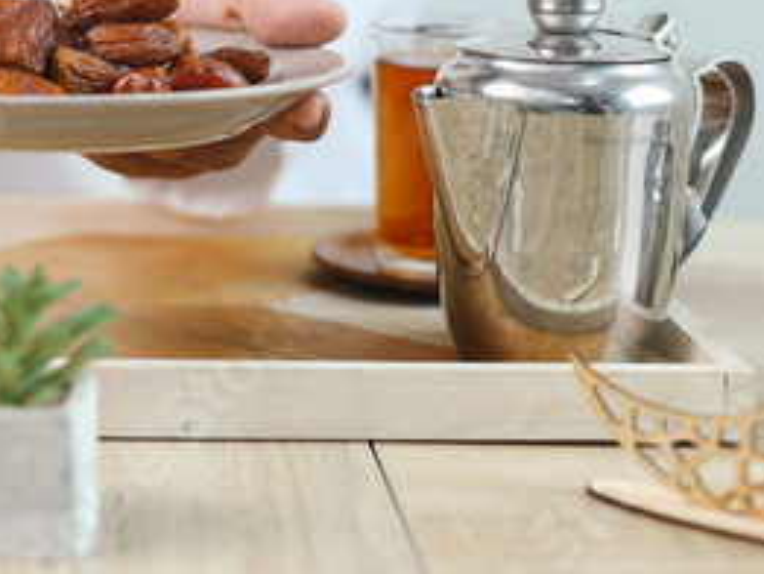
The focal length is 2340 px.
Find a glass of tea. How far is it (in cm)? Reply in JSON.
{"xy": [399, 124], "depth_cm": 95.5}
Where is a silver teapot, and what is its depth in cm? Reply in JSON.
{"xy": [575, 180], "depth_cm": 80.6}
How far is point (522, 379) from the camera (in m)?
0.803
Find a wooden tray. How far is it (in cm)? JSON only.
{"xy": [174, 329], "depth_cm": 90.3}
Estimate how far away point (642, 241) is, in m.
0.816
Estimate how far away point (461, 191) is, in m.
0.827
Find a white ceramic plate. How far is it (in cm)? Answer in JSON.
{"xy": [57, 112], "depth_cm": 76.2}
